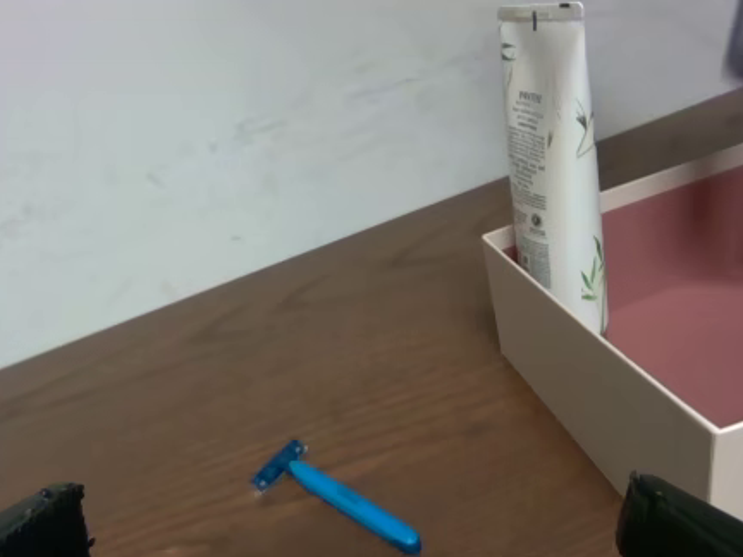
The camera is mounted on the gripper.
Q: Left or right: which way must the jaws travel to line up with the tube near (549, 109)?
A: Right.
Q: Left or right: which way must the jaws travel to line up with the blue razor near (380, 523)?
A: Right.
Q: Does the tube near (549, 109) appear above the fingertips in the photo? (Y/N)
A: Y.
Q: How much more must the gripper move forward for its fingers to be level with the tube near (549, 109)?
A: 22.2 cm.
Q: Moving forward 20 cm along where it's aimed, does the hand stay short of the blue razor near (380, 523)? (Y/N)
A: N.
